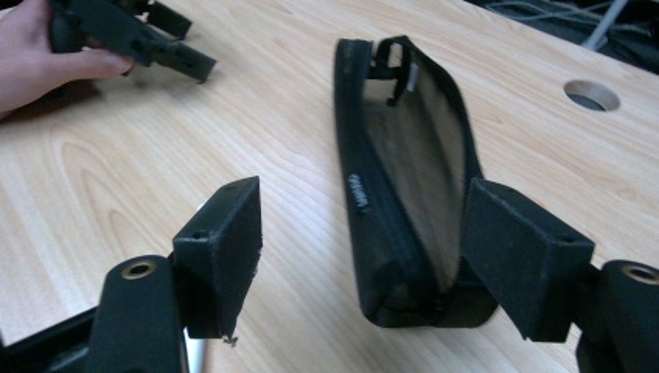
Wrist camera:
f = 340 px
What's the actual width across the black pouch at (411,167)?

approx. 0.066 m

How far does the camera sit from the black pouch at (411,167)?

approx. 0.263 m

